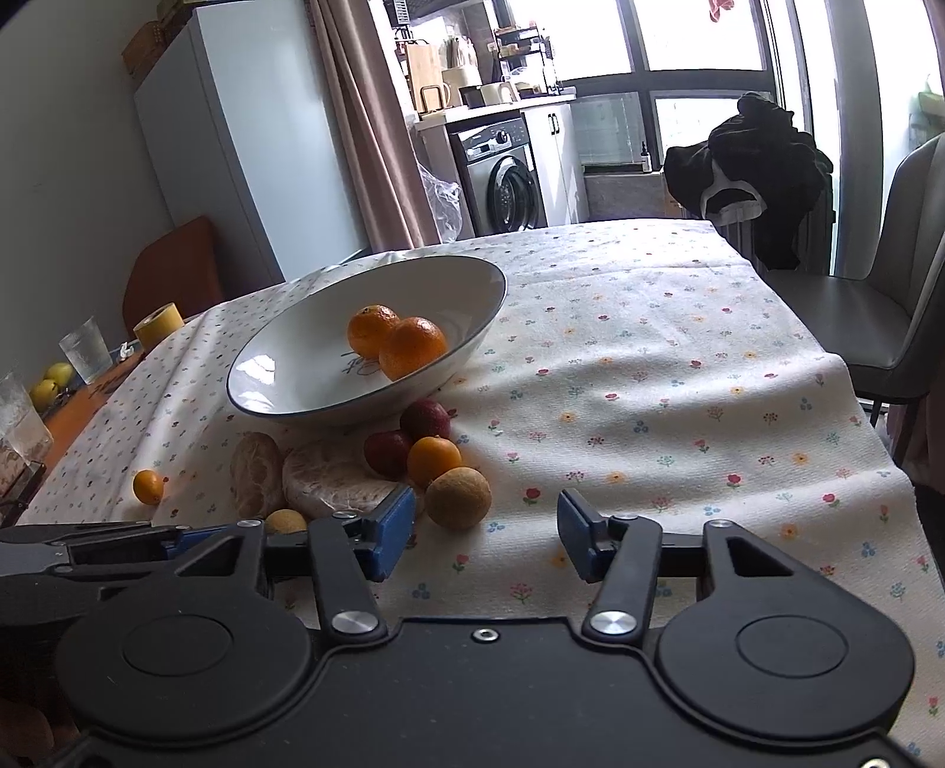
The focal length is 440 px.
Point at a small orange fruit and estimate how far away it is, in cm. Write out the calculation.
Pixel: (375, 321)
Endpoints: (355, 352), (383, 306)
Span in pixels = sqrt((383 - 355)^2 + (352 - 306)^2) = 54 px
True span: about 3.7 cm
Distance from the camera = focal length * true span / span in pixels = 440 * 3.7 / 54 = 30.1 cm
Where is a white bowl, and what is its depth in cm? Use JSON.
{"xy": [296, 371], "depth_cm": 31.4}
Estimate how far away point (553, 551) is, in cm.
15.9
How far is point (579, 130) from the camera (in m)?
2.446
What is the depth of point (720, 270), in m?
0.315
